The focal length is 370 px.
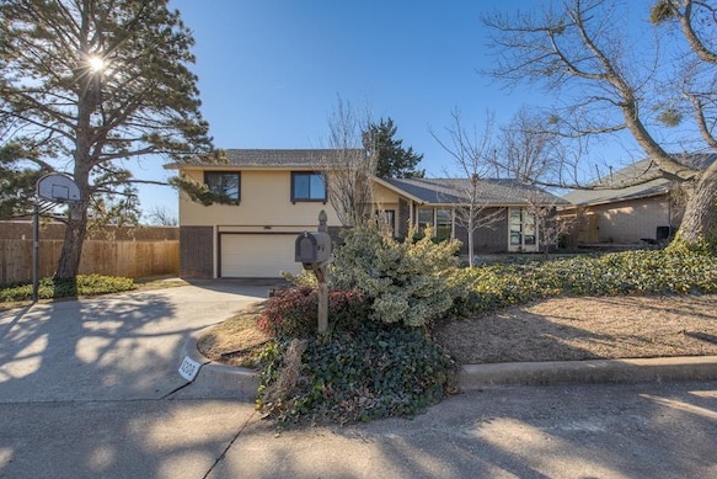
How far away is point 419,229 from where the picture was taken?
51.0 feet

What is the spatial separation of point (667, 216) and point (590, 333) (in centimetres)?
1600

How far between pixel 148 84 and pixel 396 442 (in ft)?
40.7

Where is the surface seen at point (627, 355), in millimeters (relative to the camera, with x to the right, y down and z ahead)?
(2982, 1279, 3970)

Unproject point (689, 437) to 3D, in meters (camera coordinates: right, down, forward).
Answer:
(2.52, 1.51, 2.71)

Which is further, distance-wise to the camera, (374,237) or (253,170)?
(253,170)

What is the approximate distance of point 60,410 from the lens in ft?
12.1

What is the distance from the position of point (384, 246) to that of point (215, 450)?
3.03 m

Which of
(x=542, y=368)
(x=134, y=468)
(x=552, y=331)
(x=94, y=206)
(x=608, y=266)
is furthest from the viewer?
(x=94, y=206)

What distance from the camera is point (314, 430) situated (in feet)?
10.1

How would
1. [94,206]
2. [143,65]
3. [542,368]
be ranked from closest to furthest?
[542,368]
[143,65]
[94,206]

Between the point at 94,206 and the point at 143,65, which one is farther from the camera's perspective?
the point at 94,206

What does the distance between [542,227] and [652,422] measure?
11.0 meters

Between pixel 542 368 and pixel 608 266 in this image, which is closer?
pixel 542 368

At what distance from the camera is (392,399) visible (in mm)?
3360

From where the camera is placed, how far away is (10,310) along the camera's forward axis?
834 cm

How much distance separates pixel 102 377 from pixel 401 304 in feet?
11.9

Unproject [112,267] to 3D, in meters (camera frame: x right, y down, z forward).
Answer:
(-9.71, 1.13, 15.06)

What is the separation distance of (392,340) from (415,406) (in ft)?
2.72

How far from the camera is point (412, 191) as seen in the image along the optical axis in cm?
1568

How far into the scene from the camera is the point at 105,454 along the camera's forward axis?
2844mm

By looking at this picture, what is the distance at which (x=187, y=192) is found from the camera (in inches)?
495

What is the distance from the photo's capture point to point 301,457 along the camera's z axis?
2692 mm
